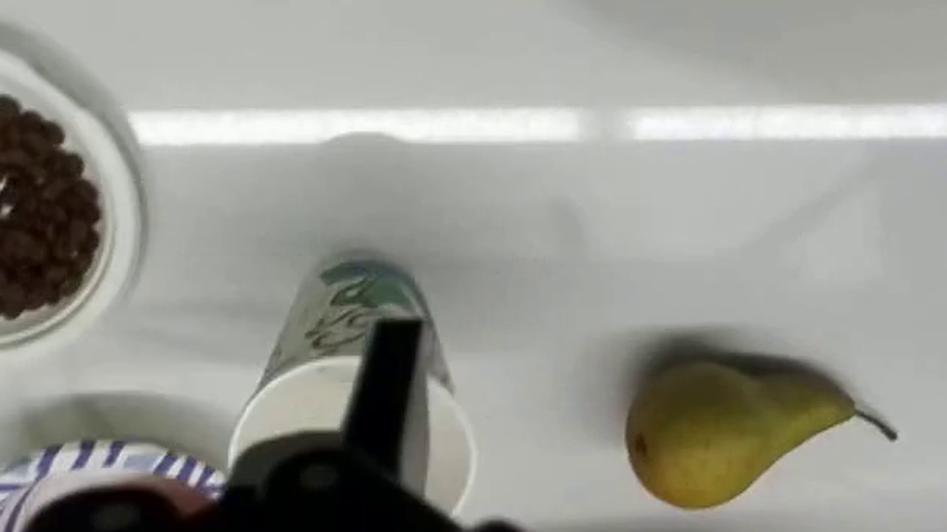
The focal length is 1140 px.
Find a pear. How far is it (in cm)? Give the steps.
Pixel: (726, 436)
Opposite edges: (692, 360), (765, 469)
Span in pixels = √((765 − 692)² + (469 − 360)²) = 131 px
Actual span ≈ 5.7 cm
Depth = focal length × actual span ÷ span in pixels = 1140 × 5.7 ÷ 131 = 49.6 cm
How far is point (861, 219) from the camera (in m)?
0.51
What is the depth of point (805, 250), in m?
0.52
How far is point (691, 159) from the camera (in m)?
0.49
